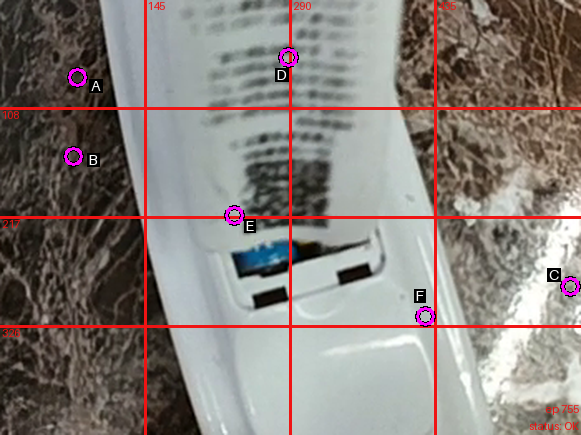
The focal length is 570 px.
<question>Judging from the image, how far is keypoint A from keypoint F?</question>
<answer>My estimate is 8.2 cm.</answer>
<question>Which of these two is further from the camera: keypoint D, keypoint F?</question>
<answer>Keypoint F, I'd say.</answer>
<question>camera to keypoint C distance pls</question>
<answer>Maybe 11.1 cm.</answer>
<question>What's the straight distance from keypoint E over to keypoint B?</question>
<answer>I get 5.8 cm.</answer>
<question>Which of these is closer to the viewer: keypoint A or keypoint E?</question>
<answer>That would be keypoint E.</answer>
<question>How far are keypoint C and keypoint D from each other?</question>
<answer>It comes to 9.0 cm.</answer>
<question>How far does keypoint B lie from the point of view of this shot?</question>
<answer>Roughly 10.8 cm.</answer>
